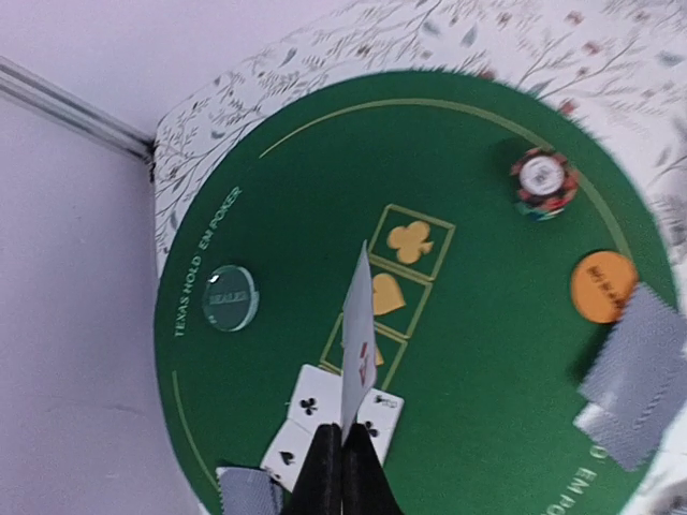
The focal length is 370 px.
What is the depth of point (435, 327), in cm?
25.0
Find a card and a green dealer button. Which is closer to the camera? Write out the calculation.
Card: pixel (284, 456), depth ~ 26.8 cm
Green dealer button: pixel (230, 299), depth ~ 31.8 cm
Comparison: 26.8 < 31.8
Closer to the camera: card
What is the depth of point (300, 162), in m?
0.326
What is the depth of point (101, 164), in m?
0.409
